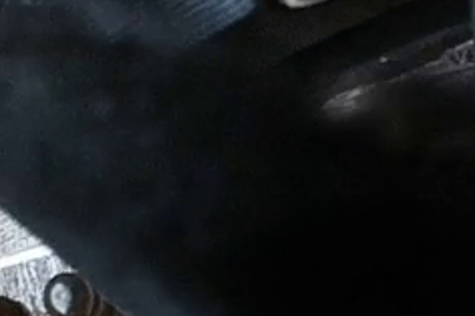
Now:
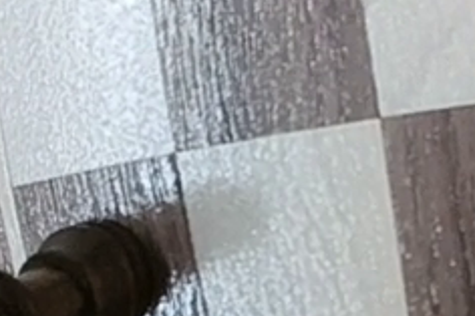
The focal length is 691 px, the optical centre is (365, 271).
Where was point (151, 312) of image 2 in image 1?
out of view
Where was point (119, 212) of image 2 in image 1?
out of view
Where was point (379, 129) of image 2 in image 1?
out of view
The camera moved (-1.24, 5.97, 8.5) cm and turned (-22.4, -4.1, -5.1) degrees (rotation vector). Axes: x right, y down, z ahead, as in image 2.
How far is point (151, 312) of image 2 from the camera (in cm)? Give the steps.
Match in image 1: out of view, so can't triangulate
Estimated depth ≈ 10.1 cm
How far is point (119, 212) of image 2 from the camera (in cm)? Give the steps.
Match in image 1: out of view, so can't triangulate
Estimated depth ≈ 9.8 cm
